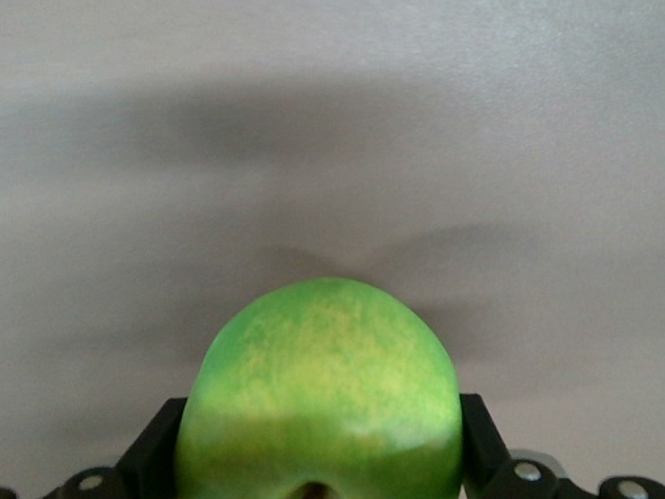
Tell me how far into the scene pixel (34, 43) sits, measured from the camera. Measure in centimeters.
I'd say 18.5 cm.
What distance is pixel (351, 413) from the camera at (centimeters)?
About 12.1 cm from the camera.
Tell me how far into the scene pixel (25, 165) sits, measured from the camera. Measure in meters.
Maybe 0.201 m.
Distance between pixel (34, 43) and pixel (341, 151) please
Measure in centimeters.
~11.8 cm
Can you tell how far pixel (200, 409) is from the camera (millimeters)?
Somewhere near 131 mm.
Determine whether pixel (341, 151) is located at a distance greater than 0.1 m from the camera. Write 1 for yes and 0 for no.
1
